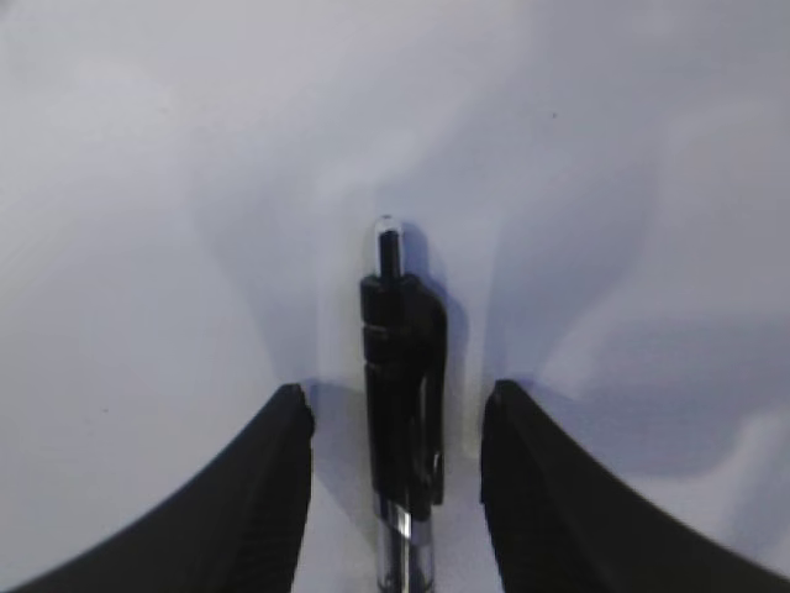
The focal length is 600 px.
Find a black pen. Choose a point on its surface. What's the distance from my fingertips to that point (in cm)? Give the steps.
Where the fingertips would meet: at (392, 400), depth: about 12.1 cm
Black pen: at (404, 334), depth: about 11.2 cm
Forward = object depth - fingertip depth = 11.2 - 12.1 = -0.9 cm
Right of the fingertips: about 0.2 cm
Down from the fingertips: about -1.4 cm
Straight-line distance = sqrt(forward^2 + right^2 + down^2) = sqrt((-0.9)^2 + 0.2^2 + (-1.4)^2) = 1.7 cm
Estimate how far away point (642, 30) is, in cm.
10.4
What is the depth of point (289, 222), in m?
0.117
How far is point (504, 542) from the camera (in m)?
0.101
